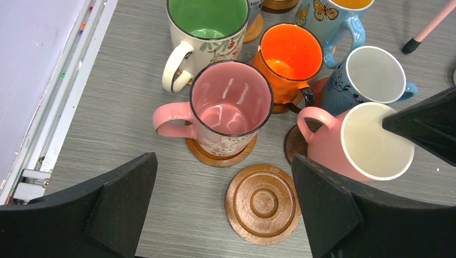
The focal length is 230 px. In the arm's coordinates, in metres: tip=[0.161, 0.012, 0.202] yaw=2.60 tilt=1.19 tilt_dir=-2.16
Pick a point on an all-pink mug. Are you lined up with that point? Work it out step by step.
All-pink mug: pixel (227, 110)
Going straight down, the gripper lands at: (210, 183)
Offset right in the image ≈ 0.021 m
Offset up in the image ≈ 0.103 m
Image right, in the arm's axes = (cos(yaw), sin(yaw)) = (cos(2.60), sin(2.60)) = (-0.857, 0.516)
Image up, in the arm's axes = (-sin(yaw), cos(yaw)) = (-0.516, -0.857)
Move = offset right × image right + offset up × image up = 0.021 × (-0.857, 0.516) + 0.103 × (-0.516, -0.857) = (-0.071, -0.077) m
Goal = tip + move = (0.161, 0.012) + (-0.071, -0.077) = (0.090, -0.065) m
Length of the move = √((-0.071)² + (-0.077)²) = 0.105 m
Lined up (within 0.02 m)? 0.105 ≥ 0.02, so no
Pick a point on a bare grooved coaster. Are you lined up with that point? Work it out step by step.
Bare grooved coaster: pixel (262, 204)
Going straight down, the gripper lands at: (210, 183)
Offset right in the image ≈ 0.073 m
Offset up in the image ≈ -0.028 m
Image right, in the arm's axes = (cos(yaw), sin(yaw)) = (cos(2.60), sin(2.60)) = (-0.857, 0.516)
Image up, in the arm's axes = (-sin(yaw), cos(yaw)) = (-0.516, -0.857)
Move = offset right × image right + offset up × image up = 0.073 × (-0.857, 0.516) + (-0.028) × (-0.516, -0.857) = (-0.048, 0.062) m
Goal = tip + move = (0.161, 0.012) + (-0.048, 0.062) = (0.113, 0.074) m
Length of the move = √((-0.048)² + 0.062²) = 0.078 m
Lined up (within 0.02 m)? 0.078 ≥ 0.02, so no
